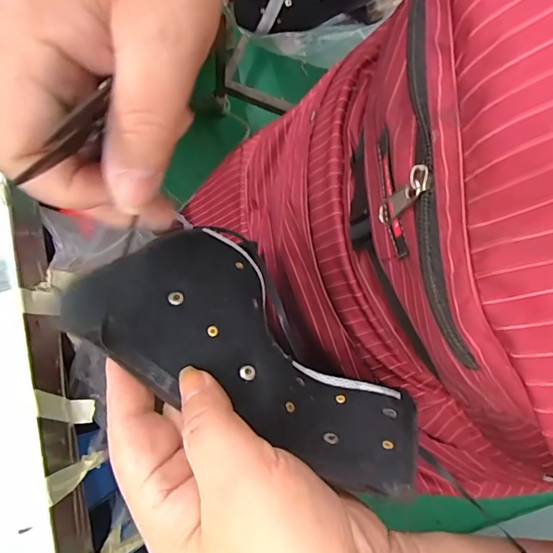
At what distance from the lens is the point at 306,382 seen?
0.722 ft

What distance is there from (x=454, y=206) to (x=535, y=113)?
34mm

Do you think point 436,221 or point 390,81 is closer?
point 436,221

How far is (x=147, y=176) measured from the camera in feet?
0.49

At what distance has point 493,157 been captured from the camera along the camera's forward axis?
130 mm

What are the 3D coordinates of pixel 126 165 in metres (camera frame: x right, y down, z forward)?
(-0.048, -0.035, 0.145)

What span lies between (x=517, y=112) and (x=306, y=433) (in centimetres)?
14.1

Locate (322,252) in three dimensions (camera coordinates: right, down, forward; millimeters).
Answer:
(27, -14, 274)

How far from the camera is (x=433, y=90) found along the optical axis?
15.7 cm

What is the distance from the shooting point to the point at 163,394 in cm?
18.4

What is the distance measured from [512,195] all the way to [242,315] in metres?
0.12

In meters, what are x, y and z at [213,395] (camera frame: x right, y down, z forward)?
(-0.024, 0.044, 0.170)

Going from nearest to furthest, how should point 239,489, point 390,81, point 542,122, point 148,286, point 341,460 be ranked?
point 542,122 < point 239,489 < point 341,460 < point 148,286 < point 390,81

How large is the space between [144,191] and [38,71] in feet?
0.14

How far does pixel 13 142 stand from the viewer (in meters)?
0.14

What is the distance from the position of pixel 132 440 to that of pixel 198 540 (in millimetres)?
43

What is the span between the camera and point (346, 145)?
26.7 centimetres

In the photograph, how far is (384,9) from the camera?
1.709 feet

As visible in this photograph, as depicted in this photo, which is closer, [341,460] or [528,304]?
[528,304]

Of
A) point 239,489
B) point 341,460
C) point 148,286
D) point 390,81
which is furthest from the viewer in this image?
point 390,81

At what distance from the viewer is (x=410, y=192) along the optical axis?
6.46 inches

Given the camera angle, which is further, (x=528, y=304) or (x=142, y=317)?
(x=142, y=317)

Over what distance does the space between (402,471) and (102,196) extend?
15.1cm
